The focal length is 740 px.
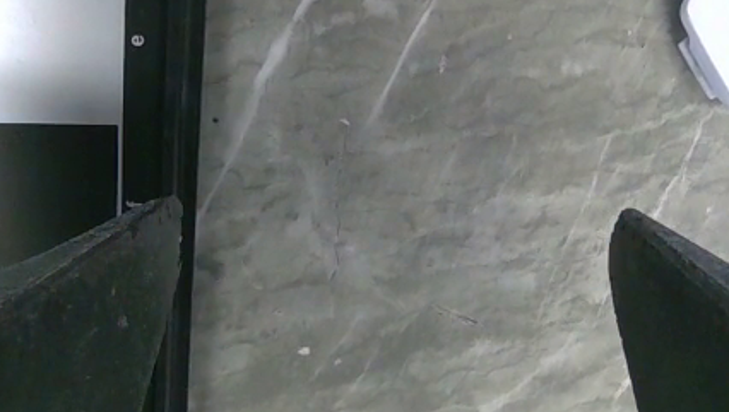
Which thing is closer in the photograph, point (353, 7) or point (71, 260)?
point (71, 260)

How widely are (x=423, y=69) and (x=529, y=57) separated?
3.1cm

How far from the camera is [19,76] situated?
0.476 feet

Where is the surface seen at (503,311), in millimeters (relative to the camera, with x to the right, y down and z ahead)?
(44, 32, 231)

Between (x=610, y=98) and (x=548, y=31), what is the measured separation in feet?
0.10

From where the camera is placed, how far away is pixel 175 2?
14.7 cm

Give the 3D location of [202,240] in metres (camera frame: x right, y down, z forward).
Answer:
(-0.041, 0.008, 0.193)

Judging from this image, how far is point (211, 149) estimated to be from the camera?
18.4cm

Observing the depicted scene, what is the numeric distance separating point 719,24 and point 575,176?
0.06m

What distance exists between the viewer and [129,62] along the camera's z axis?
150 mm

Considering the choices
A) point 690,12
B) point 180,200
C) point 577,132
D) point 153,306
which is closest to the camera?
point 153,306

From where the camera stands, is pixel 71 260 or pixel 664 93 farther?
pixel 664 93

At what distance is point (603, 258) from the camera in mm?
234

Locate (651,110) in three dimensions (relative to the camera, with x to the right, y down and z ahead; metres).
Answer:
(0.087, -0.029, 0.217)

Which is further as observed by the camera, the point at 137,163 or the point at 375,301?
the point at 375,301

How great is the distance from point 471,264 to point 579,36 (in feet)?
0.24

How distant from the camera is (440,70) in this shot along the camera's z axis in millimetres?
192

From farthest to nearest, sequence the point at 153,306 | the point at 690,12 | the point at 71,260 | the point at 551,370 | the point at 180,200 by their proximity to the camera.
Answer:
the point at 551,370 → the point at 690,12 → the point at 180,200 → the point at 153,306 → the point at 71,260

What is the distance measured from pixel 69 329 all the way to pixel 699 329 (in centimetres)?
8.7

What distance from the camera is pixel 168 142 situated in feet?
0.52

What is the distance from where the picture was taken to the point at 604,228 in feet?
0.75

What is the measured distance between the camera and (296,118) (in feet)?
0.61

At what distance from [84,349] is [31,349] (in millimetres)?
15
